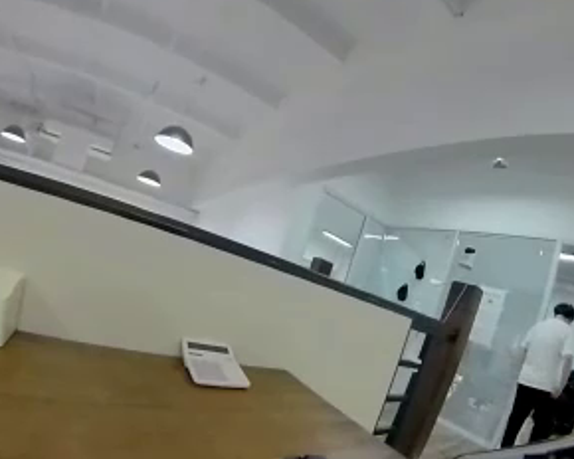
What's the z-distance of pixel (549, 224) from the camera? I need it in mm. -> 2737 millimeters
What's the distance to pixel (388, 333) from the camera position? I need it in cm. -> 95.1 centimeters
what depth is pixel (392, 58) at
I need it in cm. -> 282.7 centimeters
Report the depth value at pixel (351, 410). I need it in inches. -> 33.9 inches
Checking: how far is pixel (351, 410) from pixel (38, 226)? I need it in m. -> 0.992 meters
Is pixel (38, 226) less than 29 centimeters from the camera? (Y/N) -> N
